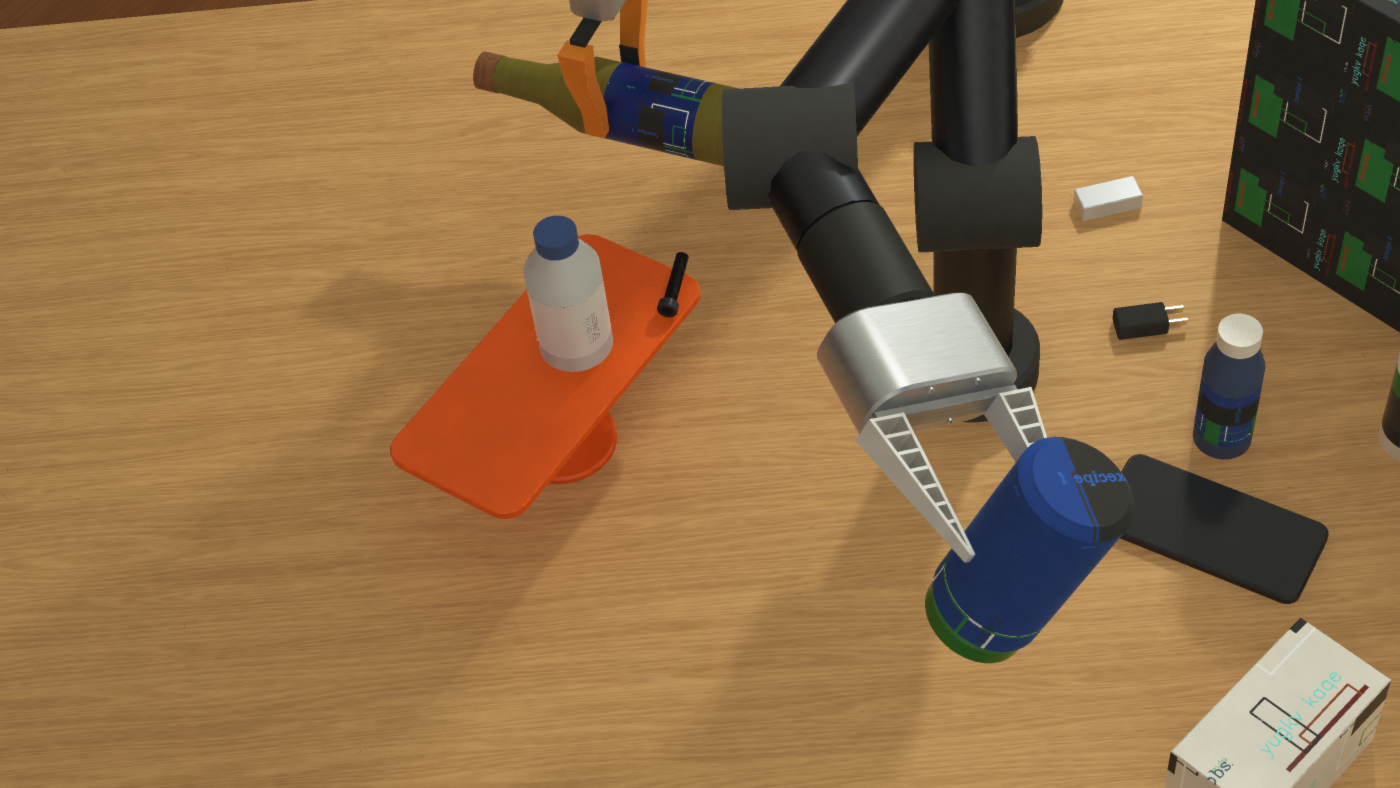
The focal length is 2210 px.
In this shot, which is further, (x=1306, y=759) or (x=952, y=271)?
(x=952, y=271)

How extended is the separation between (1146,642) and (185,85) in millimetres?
975

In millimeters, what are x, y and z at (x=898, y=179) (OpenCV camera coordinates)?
(162, -175, 1801)

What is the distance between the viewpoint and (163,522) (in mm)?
1643

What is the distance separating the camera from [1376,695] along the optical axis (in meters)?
1.385

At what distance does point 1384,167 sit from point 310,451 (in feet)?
2.669

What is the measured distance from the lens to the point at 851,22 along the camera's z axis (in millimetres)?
1400

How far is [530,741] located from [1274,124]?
2.310 feet

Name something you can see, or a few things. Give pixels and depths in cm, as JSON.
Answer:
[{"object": "charger", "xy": [1145, 320], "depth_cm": 166.8}, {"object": "phone", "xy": [1221, 530], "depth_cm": 155.4}]

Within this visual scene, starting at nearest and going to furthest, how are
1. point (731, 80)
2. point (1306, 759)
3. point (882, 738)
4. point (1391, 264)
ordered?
point (1306, 759)
point (882, 738)
point (1391, 264)
point (731, 80)

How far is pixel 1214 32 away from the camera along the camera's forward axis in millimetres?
1879

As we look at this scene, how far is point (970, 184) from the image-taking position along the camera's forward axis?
148.1cm

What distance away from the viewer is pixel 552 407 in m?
1.565

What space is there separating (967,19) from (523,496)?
1.442 feet

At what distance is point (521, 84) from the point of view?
5.611 feet

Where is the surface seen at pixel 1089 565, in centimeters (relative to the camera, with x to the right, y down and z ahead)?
(21.3, 9.4, 120.9)

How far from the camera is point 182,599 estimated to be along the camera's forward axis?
1.598 meters
